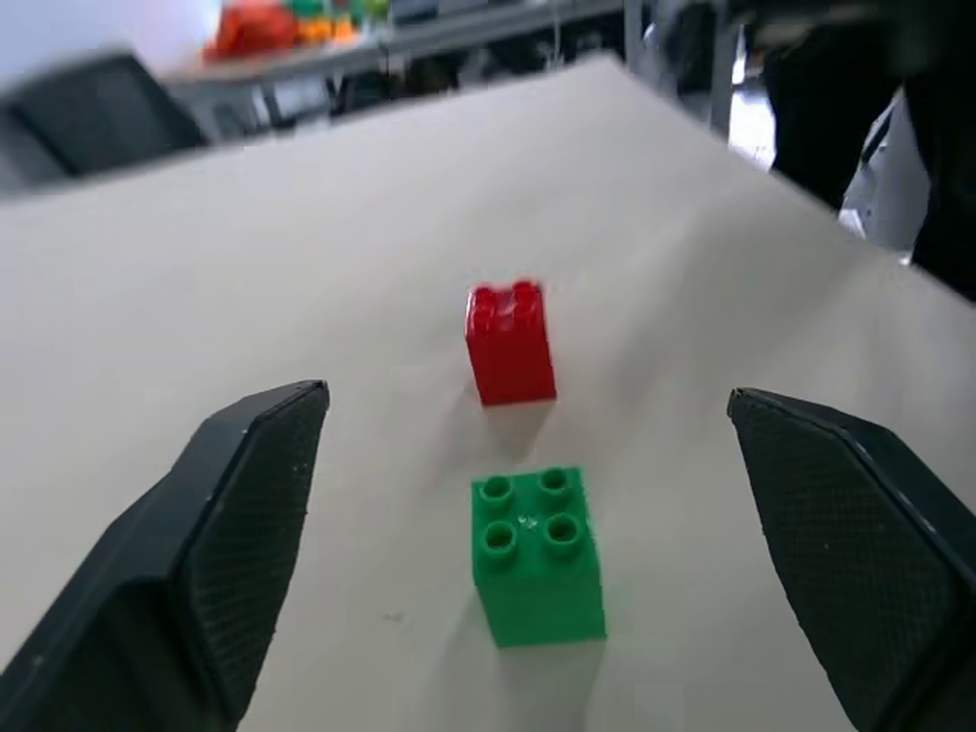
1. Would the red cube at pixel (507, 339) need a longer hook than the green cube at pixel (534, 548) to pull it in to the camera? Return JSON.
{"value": "yes"}
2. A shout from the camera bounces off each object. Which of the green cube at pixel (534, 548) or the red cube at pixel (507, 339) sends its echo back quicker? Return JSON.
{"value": "the green cube"}
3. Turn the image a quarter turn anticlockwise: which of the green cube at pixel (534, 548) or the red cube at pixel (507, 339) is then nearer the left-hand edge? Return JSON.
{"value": "the red cube"}
